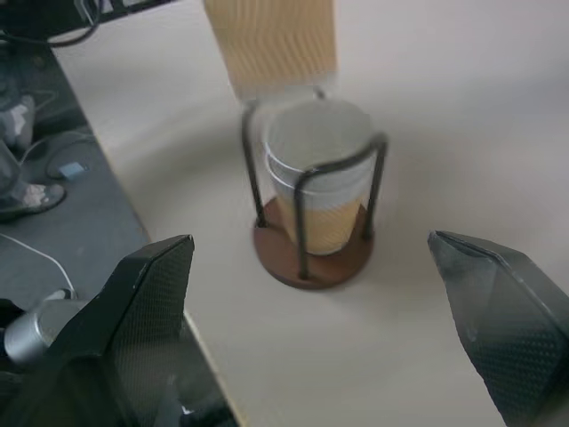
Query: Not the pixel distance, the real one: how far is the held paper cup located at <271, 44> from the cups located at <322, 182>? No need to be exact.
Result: 3 inches
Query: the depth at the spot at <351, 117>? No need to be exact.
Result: 9 inches
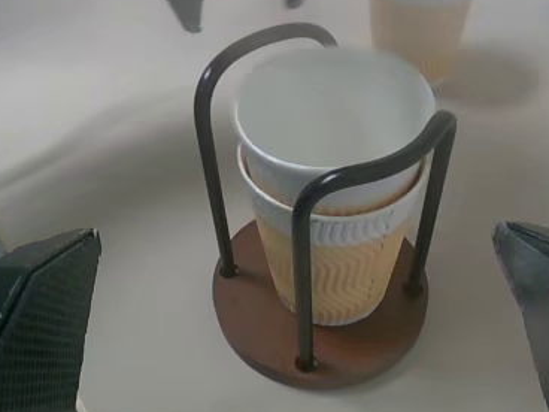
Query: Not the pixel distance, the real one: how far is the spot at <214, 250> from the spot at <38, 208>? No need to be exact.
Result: 5 inches
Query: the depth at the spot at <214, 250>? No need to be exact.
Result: 12 inches
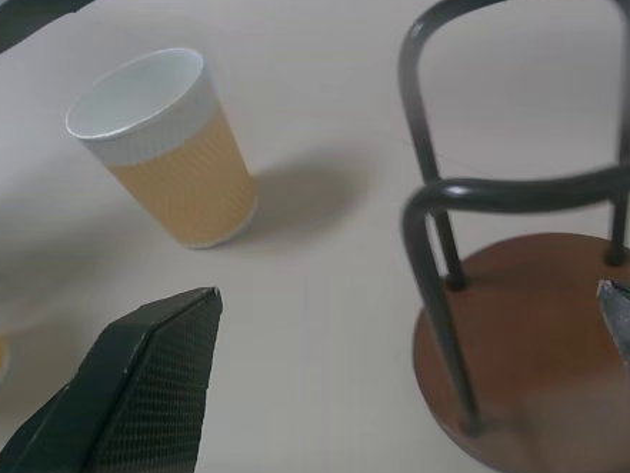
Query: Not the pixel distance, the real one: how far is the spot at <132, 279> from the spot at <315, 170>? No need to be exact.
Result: 5 inches
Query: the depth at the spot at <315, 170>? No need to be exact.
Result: 13 inches
